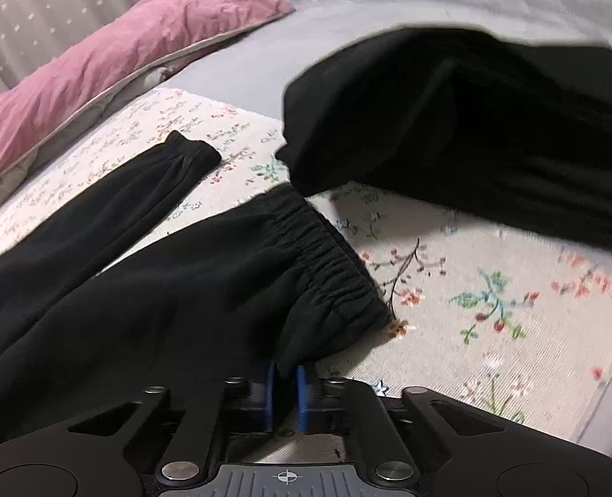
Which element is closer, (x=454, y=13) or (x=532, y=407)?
(x=532, y=407)

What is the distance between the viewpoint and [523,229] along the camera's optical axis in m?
0.17

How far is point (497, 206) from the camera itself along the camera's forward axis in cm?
17.9

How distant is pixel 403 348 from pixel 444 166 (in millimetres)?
100

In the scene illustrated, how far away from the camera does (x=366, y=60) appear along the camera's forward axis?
5.55 inches

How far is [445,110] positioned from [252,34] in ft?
2.40

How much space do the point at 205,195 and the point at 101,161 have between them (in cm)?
28.8

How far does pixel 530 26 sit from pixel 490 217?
1.425ft

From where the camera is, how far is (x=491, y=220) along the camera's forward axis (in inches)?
7.28

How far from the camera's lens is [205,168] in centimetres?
31.0

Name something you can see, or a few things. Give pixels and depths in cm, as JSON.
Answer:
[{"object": "waistband", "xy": [328, 261], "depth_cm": 16.9}, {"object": "grey sheet", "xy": [435, 2], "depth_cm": 55.2}, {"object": "pants", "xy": [142, 290], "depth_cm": 16.9}]

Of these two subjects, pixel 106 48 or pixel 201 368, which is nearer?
pixel 201 368

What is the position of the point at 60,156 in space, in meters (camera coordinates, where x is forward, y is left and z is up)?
(0.610, 0.497, 0.200)

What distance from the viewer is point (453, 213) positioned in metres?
0.20

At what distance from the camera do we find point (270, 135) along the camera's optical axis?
331 millimetres

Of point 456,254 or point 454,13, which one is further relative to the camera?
point 454,13

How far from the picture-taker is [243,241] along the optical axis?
190 mm

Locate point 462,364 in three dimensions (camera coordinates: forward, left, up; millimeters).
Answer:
(135, -65, -46)
